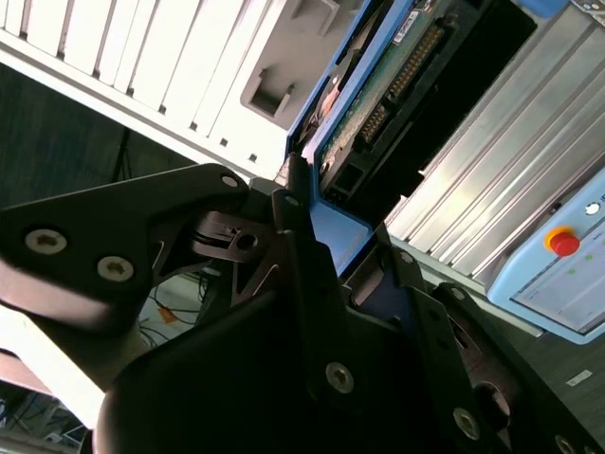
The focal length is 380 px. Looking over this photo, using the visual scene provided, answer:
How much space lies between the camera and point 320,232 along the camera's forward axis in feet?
0.457

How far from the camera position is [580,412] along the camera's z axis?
2.065m

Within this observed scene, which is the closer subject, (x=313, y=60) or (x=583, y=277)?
(x=313, y=60)

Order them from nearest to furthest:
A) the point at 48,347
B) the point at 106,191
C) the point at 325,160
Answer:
1. the point at 48,347
2. the point at 106,191
3. the point at 325,160

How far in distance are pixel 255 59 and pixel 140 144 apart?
1.025 meters

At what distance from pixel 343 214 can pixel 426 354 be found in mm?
61

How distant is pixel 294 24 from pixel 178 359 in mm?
390

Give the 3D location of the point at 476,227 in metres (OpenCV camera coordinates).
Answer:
(0.235, 0.000, 0.506)

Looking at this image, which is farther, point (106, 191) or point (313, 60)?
point (313, 60)

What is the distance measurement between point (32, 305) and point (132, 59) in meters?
0.422

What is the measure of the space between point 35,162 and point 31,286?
162.8 centimetres

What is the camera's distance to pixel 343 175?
0.133 metres

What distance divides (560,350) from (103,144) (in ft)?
7.229

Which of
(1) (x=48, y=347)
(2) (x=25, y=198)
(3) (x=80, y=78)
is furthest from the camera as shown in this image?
(2) (x=25, y=198)

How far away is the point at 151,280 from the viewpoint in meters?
0.074

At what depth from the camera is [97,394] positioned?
0.209 ft

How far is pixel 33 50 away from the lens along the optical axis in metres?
0.408

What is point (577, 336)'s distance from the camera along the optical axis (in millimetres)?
564

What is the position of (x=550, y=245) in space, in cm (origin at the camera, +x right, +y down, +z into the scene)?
(30.5, 2.2, 45.8)

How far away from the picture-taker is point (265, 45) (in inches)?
15.45

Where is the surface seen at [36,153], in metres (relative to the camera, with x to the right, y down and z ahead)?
(-0.972, -0.270, 1.352)

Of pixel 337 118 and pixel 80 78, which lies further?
pixel 80 78

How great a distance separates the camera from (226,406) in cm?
6.1
